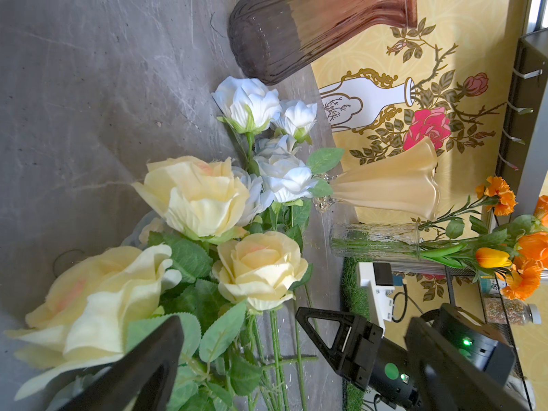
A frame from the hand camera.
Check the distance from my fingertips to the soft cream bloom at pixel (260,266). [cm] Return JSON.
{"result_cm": 8.7}
